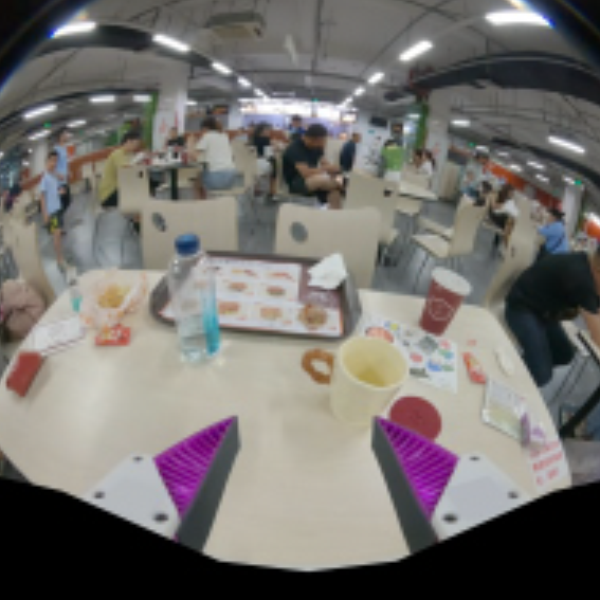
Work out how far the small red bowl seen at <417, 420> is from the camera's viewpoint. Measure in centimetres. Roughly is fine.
Around 36 cm.

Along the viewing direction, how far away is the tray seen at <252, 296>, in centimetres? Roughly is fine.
The depth is 58 cm.

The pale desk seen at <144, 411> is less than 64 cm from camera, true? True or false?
True.

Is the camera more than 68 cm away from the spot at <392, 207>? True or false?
True.

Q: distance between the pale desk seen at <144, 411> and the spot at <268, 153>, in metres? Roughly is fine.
It's about 3.78 m.

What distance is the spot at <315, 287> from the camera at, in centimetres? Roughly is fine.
Around 63 cm.

